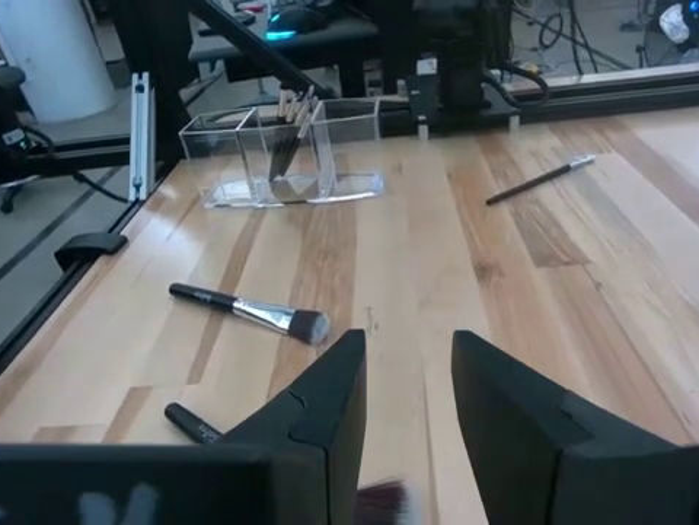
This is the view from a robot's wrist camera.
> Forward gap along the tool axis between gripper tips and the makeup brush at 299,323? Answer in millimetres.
172 millimetres
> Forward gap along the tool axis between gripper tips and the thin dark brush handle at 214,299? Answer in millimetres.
207 millimetres
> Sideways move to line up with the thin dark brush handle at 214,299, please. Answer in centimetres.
left: 11.6 centimetres
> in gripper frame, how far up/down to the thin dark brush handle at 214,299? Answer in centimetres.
down: 8.4 centimetres
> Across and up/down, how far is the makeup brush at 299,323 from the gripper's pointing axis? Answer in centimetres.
left: 5.2 centimetres and down: 8.4 centimetres
